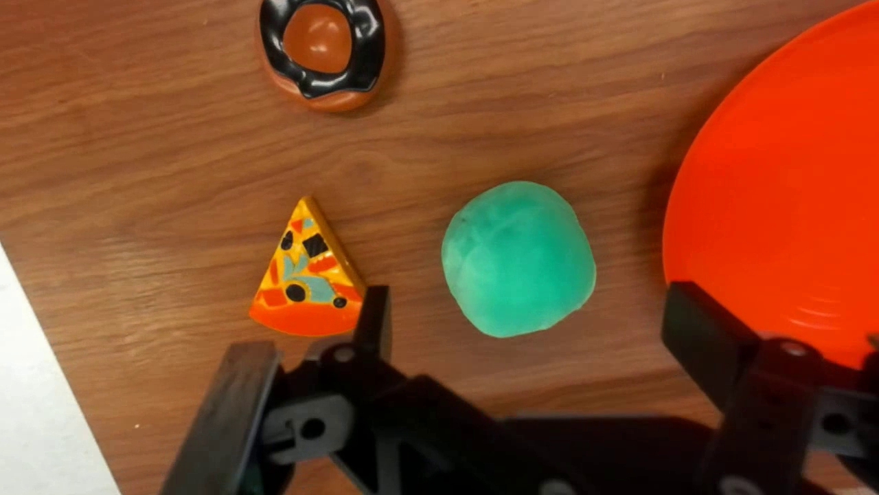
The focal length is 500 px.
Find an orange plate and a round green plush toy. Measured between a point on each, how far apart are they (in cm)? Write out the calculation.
Orange plate: pixel (770, 238), depth ≈ 23.4 cm
Round green plush toy: pixel (517, 253), depth ≈ 19.0 cm
Offset across the image ≈ 12.4 cm
Depth offset = 23.4 - 19.0 = 4.4 cm
Total distance = √(offset across the image² + depth offset²) = √(12.4² + 4.4²) = 13.2 cm
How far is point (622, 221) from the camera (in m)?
0.240
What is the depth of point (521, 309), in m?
0.195
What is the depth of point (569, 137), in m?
0.230
